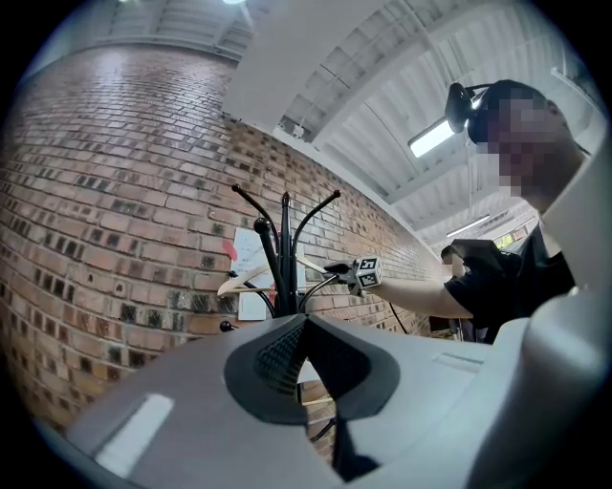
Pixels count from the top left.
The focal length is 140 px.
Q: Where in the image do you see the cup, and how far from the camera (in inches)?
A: I don't see the cup anywhere in the frame.
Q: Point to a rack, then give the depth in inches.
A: column 284, row 257, 13.7 in
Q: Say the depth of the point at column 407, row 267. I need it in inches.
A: 59.6 in.
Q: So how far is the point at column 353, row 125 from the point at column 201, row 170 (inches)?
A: 56.1 in.
